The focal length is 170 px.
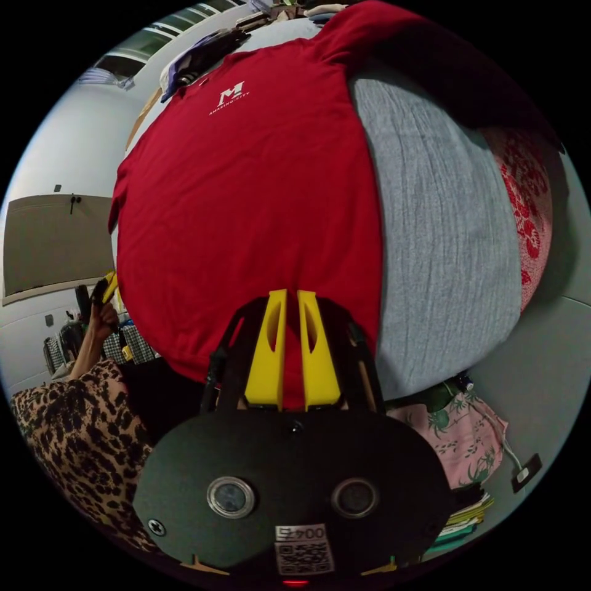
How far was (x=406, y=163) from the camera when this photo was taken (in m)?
0.118

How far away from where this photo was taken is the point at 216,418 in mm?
46

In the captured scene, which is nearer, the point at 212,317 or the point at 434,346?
the point at 434,346

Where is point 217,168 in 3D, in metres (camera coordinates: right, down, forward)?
(-0.110, -0.183, 0.180)

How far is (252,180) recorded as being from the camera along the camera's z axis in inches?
6.59

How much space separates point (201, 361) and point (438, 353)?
12.25 inches

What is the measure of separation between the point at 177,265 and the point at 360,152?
28.1 centimetres

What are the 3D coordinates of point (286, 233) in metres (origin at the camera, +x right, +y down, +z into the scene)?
(-0.011, -0.069, 0.165)

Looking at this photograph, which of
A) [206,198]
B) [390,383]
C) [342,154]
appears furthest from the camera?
[206,198]

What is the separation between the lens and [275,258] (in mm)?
173

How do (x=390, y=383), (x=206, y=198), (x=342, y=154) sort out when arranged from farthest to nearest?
(x=206, y=198) → (x=390, y=383) → (x=342, y=154)

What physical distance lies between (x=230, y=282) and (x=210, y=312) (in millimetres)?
57

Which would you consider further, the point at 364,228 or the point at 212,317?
the point at 212,317

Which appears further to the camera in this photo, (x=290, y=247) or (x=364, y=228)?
(x=290, y=247)

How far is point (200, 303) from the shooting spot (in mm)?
220

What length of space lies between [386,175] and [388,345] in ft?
0.558

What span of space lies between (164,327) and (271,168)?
1.024ft

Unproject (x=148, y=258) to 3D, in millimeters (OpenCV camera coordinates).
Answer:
(-295, -85, 259)

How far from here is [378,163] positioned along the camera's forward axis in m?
0.128

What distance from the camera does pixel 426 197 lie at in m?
0.119

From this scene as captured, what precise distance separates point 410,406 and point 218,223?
29.77 inches

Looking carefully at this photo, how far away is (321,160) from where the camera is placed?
13.9 centimetres

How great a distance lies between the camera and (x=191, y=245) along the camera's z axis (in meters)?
0.211
